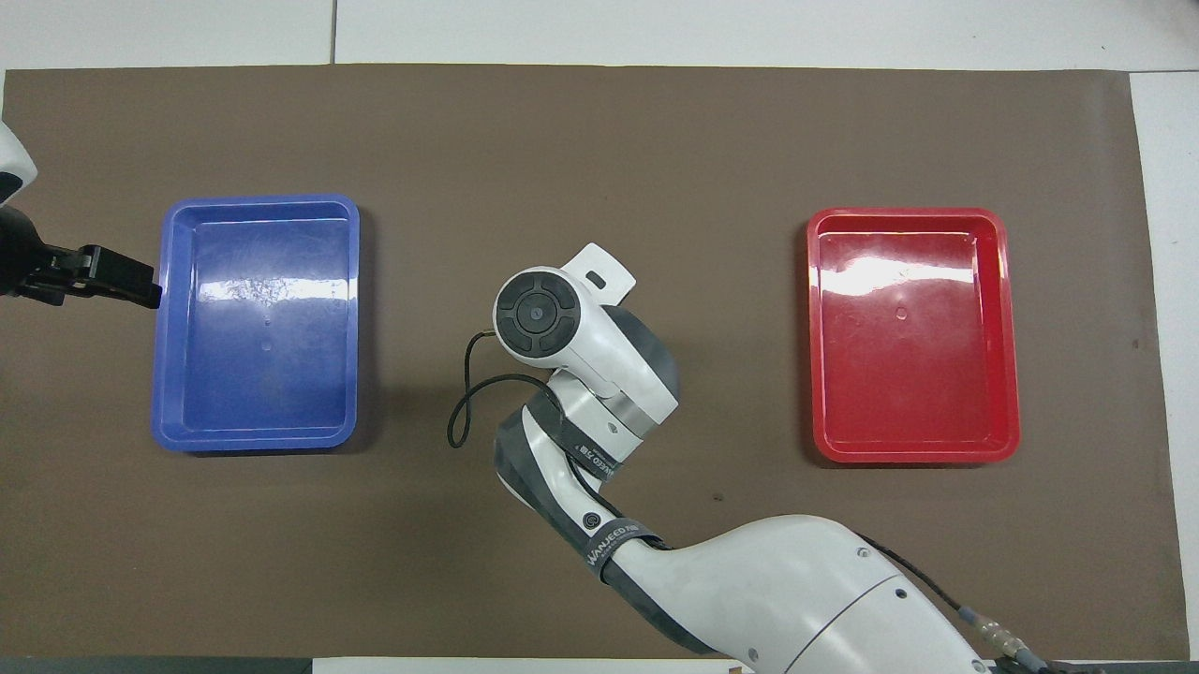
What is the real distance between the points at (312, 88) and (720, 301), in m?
0.642
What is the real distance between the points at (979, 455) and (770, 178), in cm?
44.9
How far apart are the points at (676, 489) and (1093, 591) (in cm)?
54.3
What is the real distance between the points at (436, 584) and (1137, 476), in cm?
92.2
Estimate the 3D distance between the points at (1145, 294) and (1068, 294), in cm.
10.3
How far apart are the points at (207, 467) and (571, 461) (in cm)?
59.1
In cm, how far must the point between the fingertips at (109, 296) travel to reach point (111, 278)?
10.8
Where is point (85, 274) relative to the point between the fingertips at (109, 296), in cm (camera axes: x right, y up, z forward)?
6.0, 1.0, -10.2
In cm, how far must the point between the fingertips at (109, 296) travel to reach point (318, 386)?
29.4
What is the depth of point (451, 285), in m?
0.872
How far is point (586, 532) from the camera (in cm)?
48.8
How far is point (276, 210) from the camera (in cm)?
85.5
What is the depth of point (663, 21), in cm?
91.6
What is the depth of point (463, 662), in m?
0.813
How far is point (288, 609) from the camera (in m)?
0.813
